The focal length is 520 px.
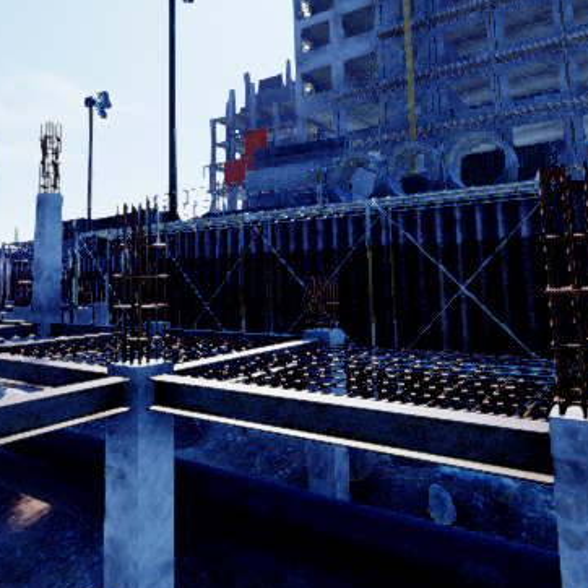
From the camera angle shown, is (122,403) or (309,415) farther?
(122,403)

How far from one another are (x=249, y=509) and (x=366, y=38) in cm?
3979

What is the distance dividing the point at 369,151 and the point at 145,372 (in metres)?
36.6

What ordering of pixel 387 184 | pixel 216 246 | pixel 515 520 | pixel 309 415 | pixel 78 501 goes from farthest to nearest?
pixel 216 246 > pixel 387 184 > pixel 515 520 > pixel 78 501 > pixel 309 415

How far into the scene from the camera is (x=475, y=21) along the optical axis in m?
35.6

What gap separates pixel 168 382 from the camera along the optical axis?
20.8ft

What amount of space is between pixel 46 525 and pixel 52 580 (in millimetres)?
2112

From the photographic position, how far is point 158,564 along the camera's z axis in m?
6.79

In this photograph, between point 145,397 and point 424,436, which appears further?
point 145,397

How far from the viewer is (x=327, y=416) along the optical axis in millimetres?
5412

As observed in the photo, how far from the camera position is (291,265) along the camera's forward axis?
1631 centimetres

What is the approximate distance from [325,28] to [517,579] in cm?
4603

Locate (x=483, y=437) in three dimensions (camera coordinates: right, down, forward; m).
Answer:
(1.53, 1.14, 4.66)

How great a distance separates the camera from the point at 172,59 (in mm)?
19823

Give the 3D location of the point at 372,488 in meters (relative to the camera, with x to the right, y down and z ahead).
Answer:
(1.57, 3.95, 11.77)

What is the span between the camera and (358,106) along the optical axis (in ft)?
139

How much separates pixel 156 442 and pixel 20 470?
664cm

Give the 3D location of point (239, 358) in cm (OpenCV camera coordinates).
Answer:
(-92, 99, 863)

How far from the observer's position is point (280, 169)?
66.5ft

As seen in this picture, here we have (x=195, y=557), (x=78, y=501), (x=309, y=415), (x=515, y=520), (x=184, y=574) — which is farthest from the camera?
(x=515, y=520)

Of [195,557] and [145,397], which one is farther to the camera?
[195,557]

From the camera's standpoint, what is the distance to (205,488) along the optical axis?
906cm

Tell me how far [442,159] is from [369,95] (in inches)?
1118
